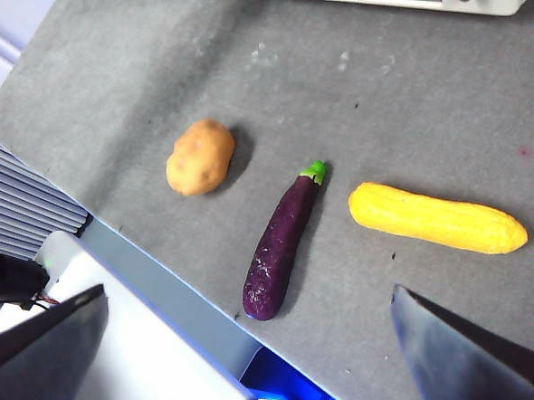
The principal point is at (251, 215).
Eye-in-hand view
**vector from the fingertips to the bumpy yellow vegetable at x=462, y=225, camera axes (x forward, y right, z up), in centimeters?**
(17.2, 15.7, 1.9)

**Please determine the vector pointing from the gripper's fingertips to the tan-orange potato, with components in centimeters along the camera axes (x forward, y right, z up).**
(31.3, -6.0, 8.0)

